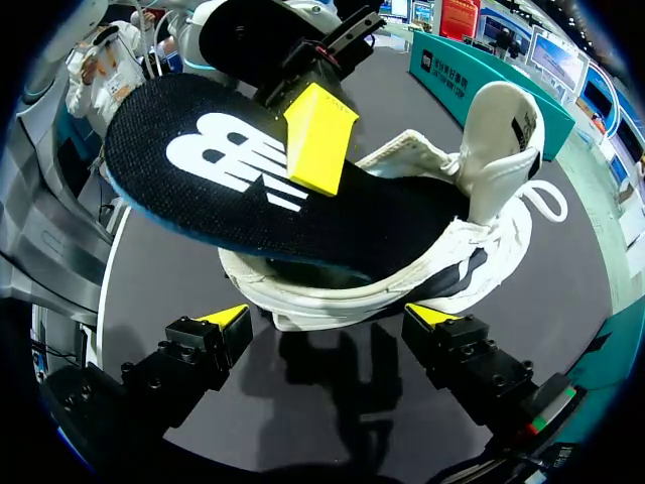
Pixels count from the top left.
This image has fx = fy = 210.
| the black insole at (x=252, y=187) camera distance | 5.9 centimeters. |
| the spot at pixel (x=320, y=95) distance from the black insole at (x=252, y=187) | 4.4 centimeters. |
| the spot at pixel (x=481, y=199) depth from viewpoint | 8.1 centimeters. |
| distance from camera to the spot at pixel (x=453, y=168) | 11.7 centimeters. |
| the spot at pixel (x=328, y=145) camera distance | 7.2 centimeters. |
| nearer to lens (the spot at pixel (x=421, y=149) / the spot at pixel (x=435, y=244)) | The spot at pixel (x=435, y=244). |
